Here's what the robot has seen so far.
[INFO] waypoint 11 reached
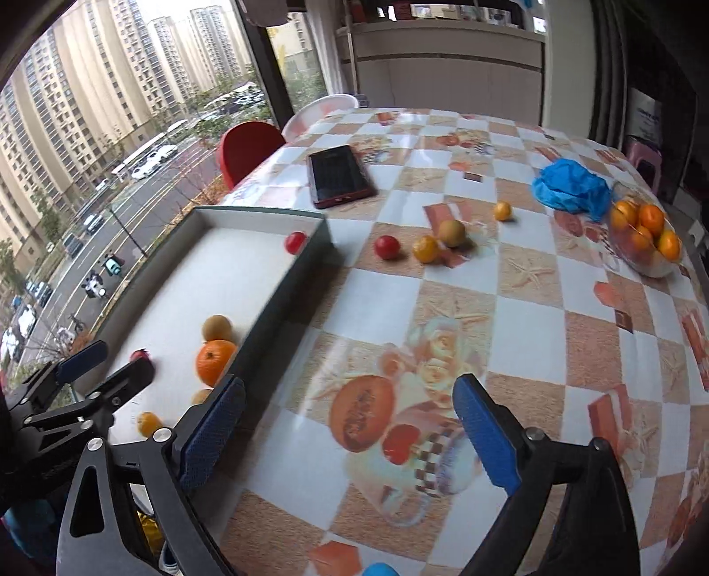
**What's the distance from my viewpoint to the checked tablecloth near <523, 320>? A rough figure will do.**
18 cm

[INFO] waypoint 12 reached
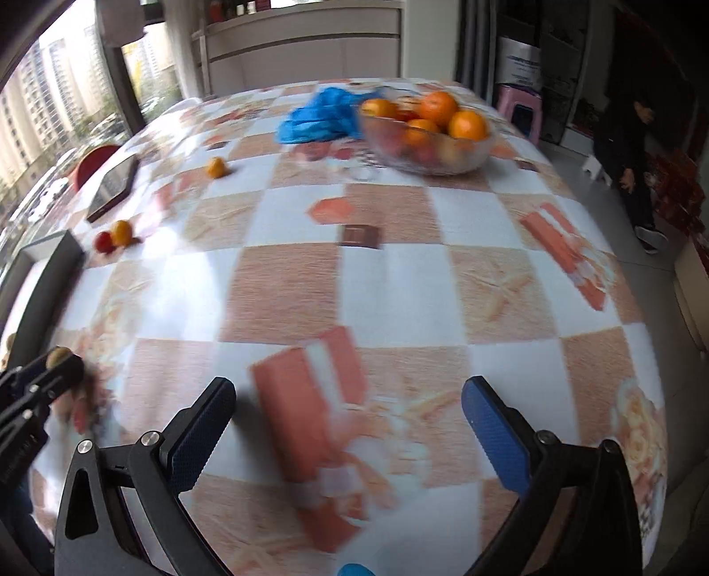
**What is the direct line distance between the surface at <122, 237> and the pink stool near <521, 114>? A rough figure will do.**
180 cm

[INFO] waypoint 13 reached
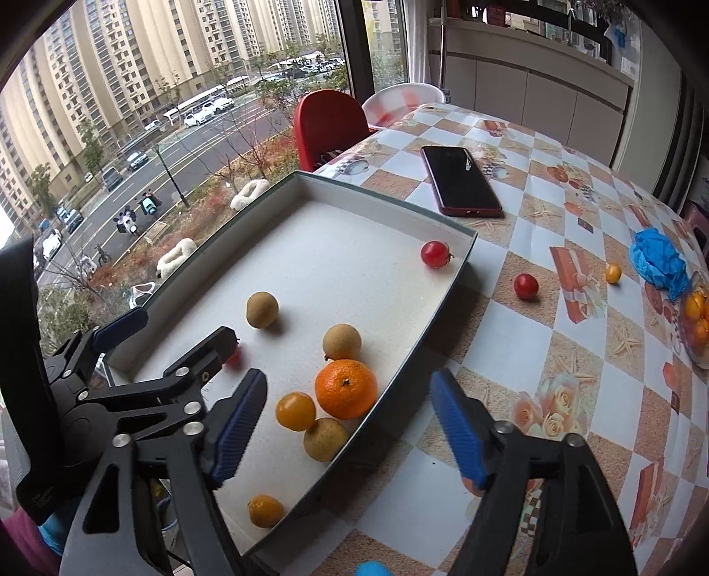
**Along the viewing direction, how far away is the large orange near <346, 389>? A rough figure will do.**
15 cm

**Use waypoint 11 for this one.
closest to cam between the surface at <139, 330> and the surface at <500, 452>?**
the surface at <500, 452>

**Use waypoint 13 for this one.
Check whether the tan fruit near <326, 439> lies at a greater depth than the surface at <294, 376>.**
no

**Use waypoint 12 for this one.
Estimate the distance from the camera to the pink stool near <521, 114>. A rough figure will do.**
104 cm

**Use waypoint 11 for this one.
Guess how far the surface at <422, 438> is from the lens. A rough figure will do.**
15 cm

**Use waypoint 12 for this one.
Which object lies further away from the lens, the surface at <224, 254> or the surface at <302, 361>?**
the surface at <224, 254>

